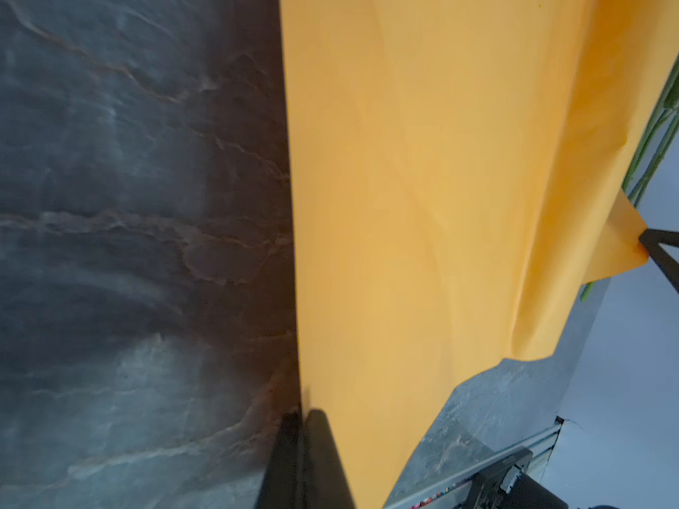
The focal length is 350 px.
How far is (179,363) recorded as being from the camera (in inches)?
4.42

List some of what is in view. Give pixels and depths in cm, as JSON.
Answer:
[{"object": "paper", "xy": [439, 142], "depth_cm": 14.4}]

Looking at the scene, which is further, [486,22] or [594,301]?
[594,301]

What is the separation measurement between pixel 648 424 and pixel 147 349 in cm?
81.6

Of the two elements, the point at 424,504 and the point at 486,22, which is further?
the point at 424,504

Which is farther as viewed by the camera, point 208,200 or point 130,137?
point 208,200

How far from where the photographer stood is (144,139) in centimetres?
8.6

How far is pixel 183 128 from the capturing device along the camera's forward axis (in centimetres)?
9.2

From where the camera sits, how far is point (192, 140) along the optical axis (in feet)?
0.310

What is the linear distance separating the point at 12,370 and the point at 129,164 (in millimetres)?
56

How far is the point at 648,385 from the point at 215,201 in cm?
79.6

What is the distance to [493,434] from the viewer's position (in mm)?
404

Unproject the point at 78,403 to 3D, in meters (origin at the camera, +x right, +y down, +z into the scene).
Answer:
(-0.074, 0.039, 0.093)

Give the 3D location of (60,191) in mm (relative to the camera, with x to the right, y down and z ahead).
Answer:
(-67, -14, 76)

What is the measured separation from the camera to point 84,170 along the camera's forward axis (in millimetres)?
78

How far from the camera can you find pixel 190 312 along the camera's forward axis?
0.110 metres

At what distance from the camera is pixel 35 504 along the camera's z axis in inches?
3.65

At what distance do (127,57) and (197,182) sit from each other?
0.034 metres
